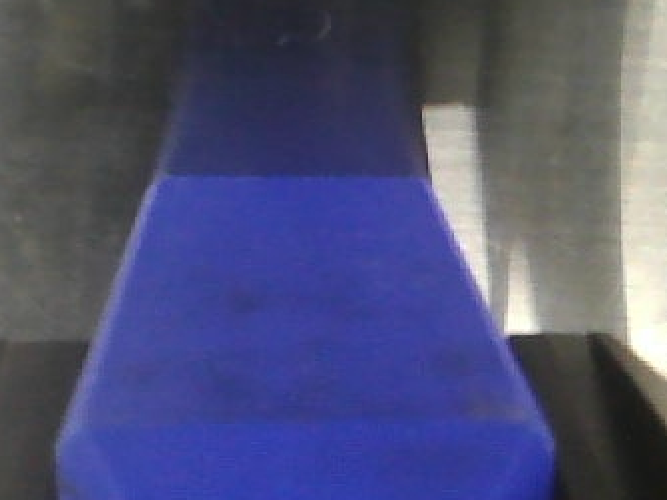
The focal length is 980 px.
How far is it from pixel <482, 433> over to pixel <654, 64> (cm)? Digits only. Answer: 8.3
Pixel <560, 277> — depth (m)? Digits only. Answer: 0.157
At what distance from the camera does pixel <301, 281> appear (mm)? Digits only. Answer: 108
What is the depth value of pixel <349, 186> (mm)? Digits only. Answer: 137
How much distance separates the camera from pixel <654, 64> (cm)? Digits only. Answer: 14.6
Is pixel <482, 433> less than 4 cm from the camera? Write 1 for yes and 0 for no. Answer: 0
